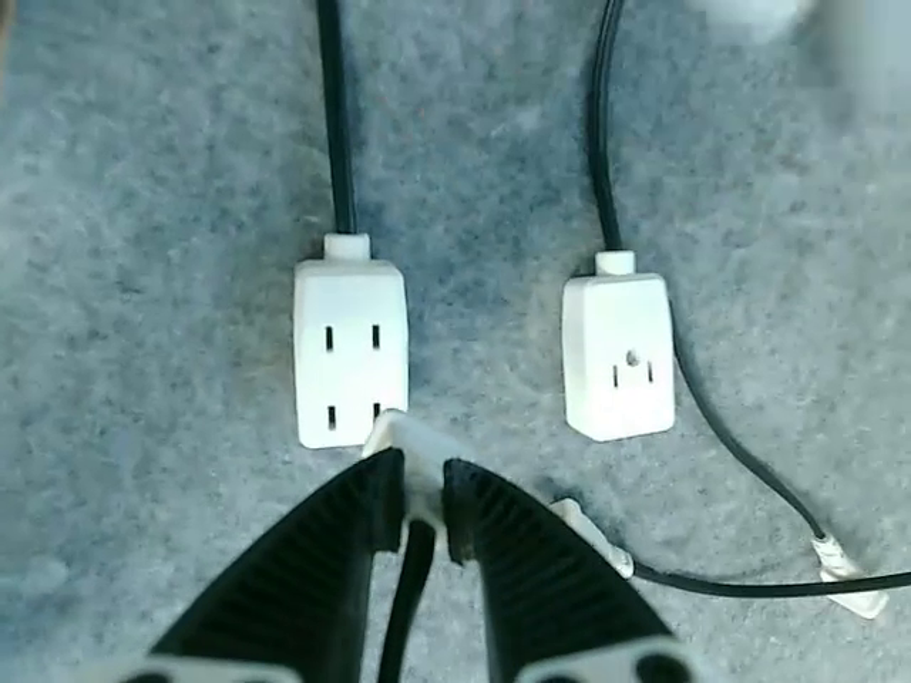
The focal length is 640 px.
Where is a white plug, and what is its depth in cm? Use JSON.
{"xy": [349, 295], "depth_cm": 16.3}
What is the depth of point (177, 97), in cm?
15.5
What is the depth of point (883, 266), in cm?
24.6
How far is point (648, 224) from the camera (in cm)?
20.8
